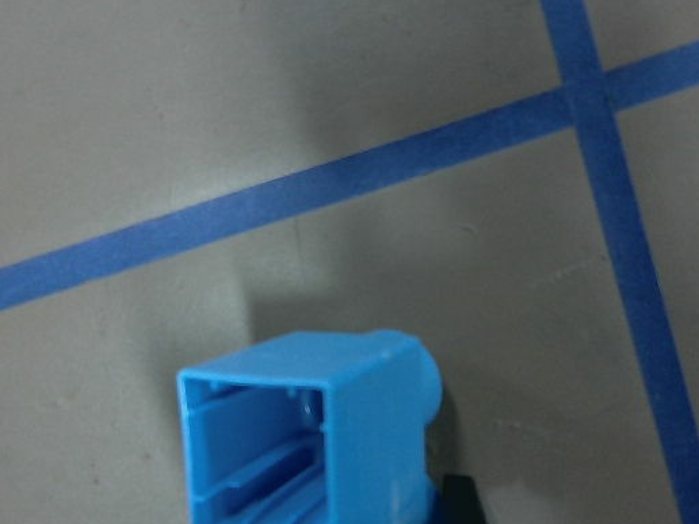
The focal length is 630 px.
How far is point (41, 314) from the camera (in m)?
0.158
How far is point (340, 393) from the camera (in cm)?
11.3
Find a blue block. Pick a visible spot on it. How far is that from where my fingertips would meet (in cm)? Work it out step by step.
Where the fingertips would meet: pixel (423, 512), depth ≈ 16.0 cm
Blue block: pixel (304, 425), depth ≈ 15.5 cm
Ahead = object depth - fingertip depth = 15.5 - 16.0 = -0.5 cm
Right of the fingertips ≈ -3.0 cm
Down from the fingertips ≈ -2.3 cm
Total distance = √(ahead² + right² + down²) = √((-0.5)² + (-3.0)² + (-2.3)²) = 3.8 cm
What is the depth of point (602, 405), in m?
0.160
